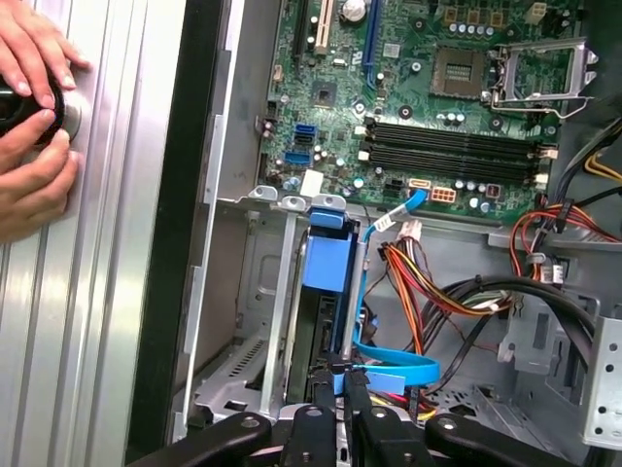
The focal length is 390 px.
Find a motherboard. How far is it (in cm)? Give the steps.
Pixel: (398, 96)
Edge pixels: (273, 76), (566, 116)
Span in the image = √((566 − 273)² + (116 − 76)²) = 296 px
True span ≈ 24.9 cm
Distance from the camera = focal length × true span ÷ span in the image = 390 × 24.9 ÷ 296 = 32.8 cm
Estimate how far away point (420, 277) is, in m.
0.27
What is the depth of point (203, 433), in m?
0.10
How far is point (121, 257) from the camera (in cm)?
38.2
